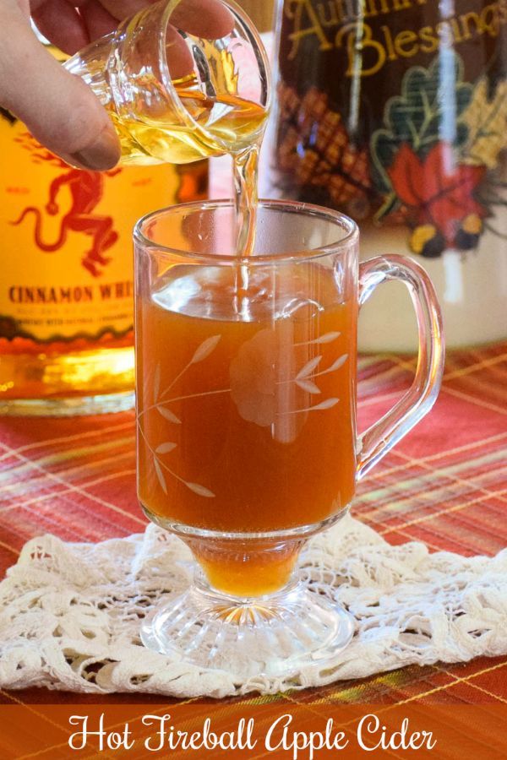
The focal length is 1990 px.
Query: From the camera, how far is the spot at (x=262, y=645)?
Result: That's 62.7 centimeters.
